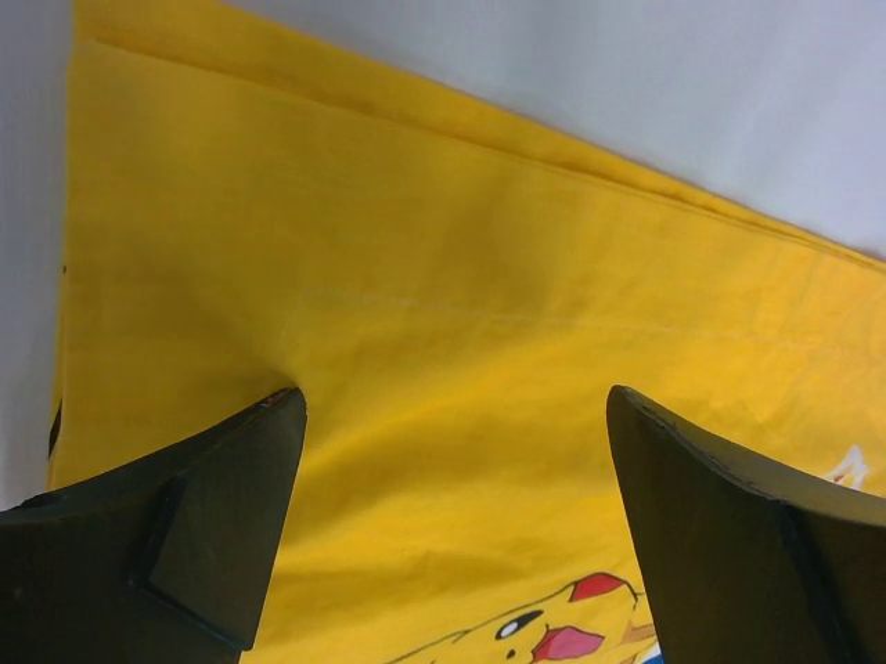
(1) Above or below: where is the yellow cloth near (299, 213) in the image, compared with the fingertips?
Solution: above
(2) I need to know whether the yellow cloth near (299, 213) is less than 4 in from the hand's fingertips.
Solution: yep
